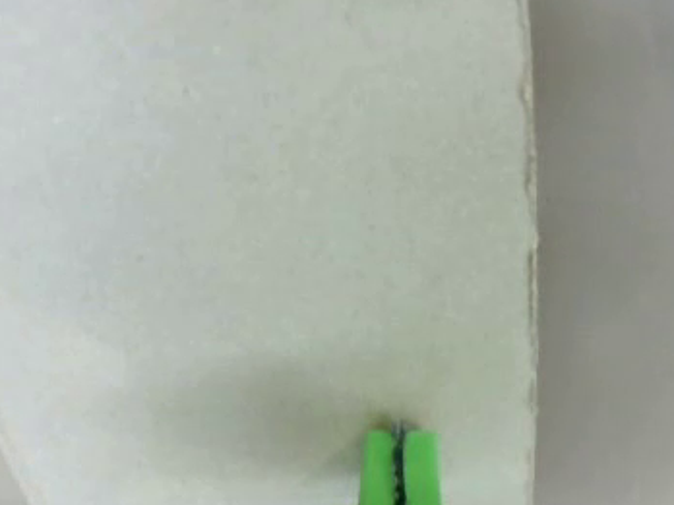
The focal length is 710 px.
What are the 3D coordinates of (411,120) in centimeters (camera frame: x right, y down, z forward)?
(1.2, -2.2, 11.5)

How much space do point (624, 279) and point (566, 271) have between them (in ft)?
0.062

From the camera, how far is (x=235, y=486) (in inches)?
6.17

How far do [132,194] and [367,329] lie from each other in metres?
0.051

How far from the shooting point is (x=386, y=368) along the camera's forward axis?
0.137m

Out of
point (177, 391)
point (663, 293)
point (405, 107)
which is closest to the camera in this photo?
point (405, 107)

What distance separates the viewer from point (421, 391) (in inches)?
5.45

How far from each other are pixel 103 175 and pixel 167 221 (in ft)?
0.049

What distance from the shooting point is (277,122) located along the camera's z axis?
0.387 feet

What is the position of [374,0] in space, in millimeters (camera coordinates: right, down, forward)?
(6, -40, 107)

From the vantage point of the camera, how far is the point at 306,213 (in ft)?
0.409

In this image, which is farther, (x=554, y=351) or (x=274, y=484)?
(x=554, y=351)

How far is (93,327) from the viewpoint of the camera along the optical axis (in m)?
0.142

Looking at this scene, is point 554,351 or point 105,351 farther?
point 554,351

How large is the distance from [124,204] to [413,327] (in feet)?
0.194

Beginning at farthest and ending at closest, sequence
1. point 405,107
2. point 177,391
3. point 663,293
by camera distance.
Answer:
point 663,293
point 177,391
point 405,107

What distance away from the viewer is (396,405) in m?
0.141

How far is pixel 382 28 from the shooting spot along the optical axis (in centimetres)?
10.9

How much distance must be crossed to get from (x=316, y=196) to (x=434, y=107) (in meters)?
0.026

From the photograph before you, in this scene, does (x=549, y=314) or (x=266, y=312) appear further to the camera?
(x=549, y=314)

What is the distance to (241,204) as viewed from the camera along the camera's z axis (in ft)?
0.412

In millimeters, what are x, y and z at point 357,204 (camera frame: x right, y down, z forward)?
(4, -8, 123)
